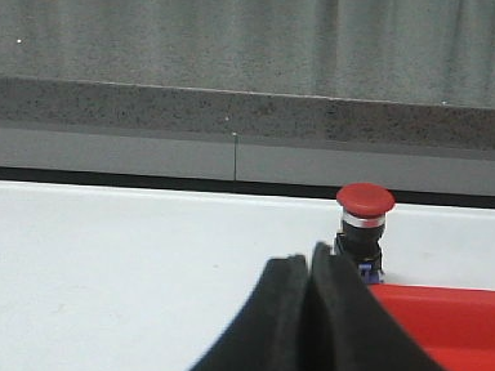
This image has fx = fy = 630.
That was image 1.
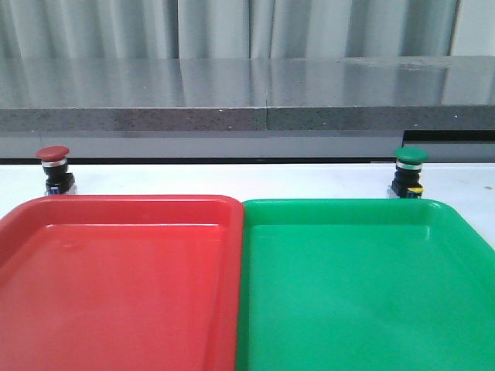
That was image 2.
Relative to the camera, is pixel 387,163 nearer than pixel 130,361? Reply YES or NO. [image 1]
NO
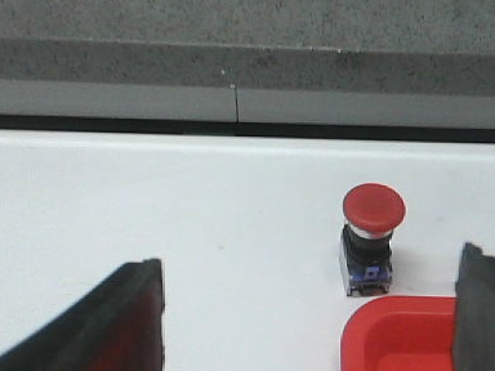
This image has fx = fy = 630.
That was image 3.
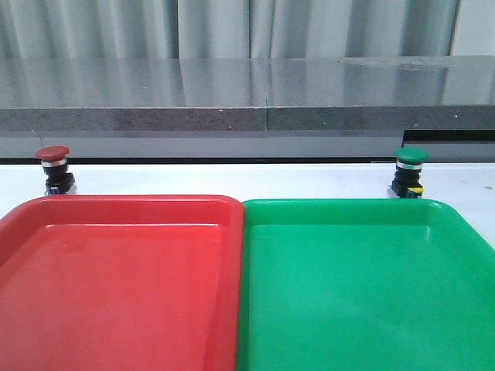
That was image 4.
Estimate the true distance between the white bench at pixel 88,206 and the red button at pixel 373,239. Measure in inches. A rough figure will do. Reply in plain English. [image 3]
Best guess: 9 inches.
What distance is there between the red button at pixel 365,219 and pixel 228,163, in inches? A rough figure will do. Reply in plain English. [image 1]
Roughly 8 inches in a straight line.
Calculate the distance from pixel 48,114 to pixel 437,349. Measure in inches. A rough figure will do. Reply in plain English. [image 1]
Straight line: 14 inches.
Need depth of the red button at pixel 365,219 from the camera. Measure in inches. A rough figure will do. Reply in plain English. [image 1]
Close to 16 inches.
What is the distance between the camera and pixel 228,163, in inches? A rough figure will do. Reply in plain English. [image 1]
Close to 22 inches.
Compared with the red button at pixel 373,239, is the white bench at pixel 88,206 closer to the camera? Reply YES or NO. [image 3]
NO
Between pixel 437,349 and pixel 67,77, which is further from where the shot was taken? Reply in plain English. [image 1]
Looks like pixel 67,77.
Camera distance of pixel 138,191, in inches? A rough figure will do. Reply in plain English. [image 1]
23 inches or so.
